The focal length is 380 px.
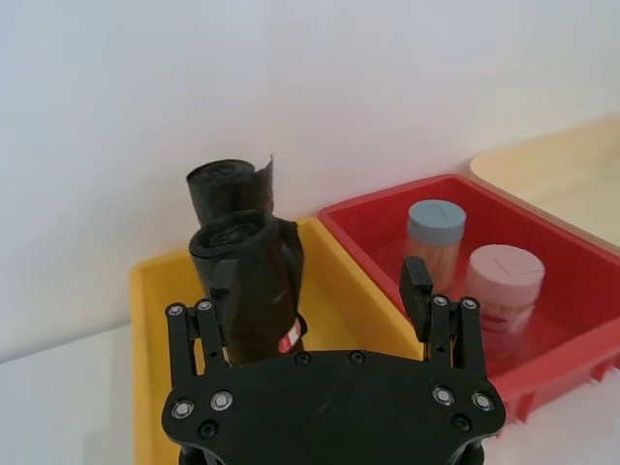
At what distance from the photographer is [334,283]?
341 mm

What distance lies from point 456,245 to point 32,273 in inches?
14.41

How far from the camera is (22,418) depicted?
11.17 inches

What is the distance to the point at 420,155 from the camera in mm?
443

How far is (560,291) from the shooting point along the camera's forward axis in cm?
31.6

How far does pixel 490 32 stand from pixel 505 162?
0.163 m

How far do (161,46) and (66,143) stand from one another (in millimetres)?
105

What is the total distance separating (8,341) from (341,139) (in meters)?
0.363

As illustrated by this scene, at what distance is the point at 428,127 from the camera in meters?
0.429

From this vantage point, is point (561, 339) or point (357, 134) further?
point (357, 134)

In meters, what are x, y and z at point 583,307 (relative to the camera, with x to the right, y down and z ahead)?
(0.215, 0.064, 0.299)

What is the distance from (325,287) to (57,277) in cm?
24.0

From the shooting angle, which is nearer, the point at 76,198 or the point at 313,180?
the point at 76,198

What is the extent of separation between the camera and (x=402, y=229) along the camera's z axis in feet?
1.457

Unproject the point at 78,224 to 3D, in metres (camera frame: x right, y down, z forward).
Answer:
(-0.197, -0.002, 0.320)

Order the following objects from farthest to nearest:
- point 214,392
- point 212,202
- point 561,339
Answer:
point 561,339 > point 212,202 > point 214,392

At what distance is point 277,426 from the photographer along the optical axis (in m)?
0.096

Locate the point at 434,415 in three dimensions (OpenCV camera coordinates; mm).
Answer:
(32, 48, 97)

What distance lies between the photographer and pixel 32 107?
272mm

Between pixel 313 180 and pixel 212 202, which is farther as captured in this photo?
pixel 313 180

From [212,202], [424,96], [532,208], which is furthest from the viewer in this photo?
[424,96]

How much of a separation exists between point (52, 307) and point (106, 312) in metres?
0.044

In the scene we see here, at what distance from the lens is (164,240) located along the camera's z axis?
14.00 inches
